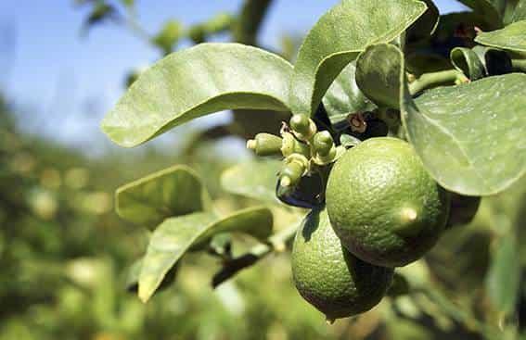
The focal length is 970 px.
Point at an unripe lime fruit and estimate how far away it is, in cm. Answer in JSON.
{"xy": [385, 203], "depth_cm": 34.2}
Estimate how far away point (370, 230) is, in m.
0.338
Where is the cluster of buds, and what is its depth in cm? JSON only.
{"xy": [297, 148], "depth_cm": 37.4}
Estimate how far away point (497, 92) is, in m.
0.332
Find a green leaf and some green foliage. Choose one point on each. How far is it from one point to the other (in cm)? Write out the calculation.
Green leaf: at (198, 90), depth ≈ 38.5 cm
Green foliage: at (192, 236), depth ≈ 45.5 cm
Difference across the image ≈ 6.3 cm
Depth difference = 45.5 − 38.5 = 7.0 cm
Straight-line distance = √(difference across the image² + depth difference²) = √(6.3² + 7.0²) = 9.4 cm
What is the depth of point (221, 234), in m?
0.486
